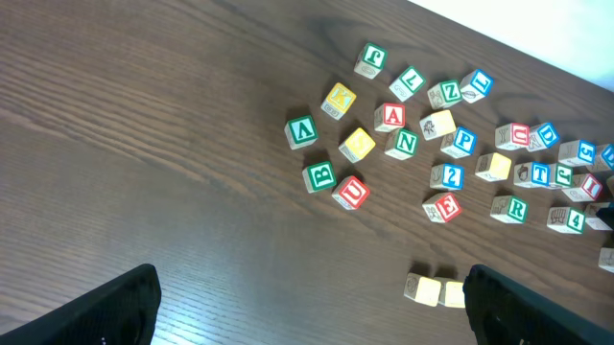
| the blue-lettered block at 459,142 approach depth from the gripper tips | 32 centimetres |
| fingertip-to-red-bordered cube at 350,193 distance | 28 centimetres |
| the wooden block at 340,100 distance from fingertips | 32 centimetres |
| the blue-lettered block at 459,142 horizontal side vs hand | right |
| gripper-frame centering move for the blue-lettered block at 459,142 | right by 20 centimetres, down by 7 centimetres |
